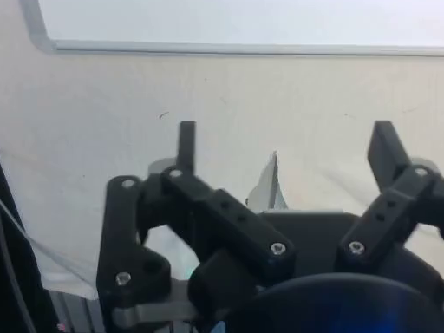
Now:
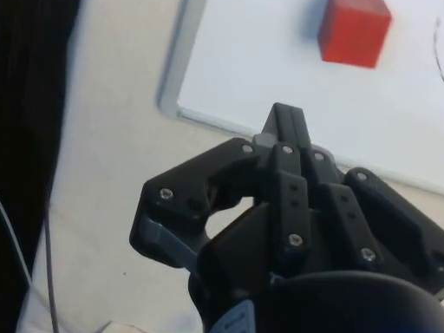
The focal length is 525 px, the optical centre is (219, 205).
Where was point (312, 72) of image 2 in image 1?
out of view
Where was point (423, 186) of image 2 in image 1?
[328, 51]
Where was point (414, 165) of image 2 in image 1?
[307, 30]
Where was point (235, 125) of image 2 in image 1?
[112, 42]
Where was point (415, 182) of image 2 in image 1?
[317, 49]
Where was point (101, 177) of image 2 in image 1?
[27, 126]
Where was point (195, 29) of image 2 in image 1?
out of view
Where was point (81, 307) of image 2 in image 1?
[78, 247]
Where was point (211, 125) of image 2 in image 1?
[90, 49]
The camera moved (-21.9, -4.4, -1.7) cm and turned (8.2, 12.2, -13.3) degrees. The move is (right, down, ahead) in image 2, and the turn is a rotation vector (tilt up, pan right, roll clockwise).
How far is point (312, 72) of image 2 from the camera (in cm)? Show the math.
In image 1: out of view, so can't triangulate
Depth ~ 53.3 cm
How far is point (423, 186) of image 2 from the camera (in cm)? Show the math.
In image 1: (328, 51)
Lens distortion: small
With the camera's turn undone = (328, 51) rotated by (-8.2, -12.2, 13.3) degrees = (236, 147)
Disparity in x = 236 - 423 = -187 px
Pixels from centre = 236 - 219 = 17 px
Depth = (focal length * move right - pixels from centre * move ahead) / disparity = (525 * (-21.9) - 17 * (-1.7)) / (-187) = (-11497.5 - (-28.9)) / (-187) = -11468.6 / (-187) = 61.3 cm
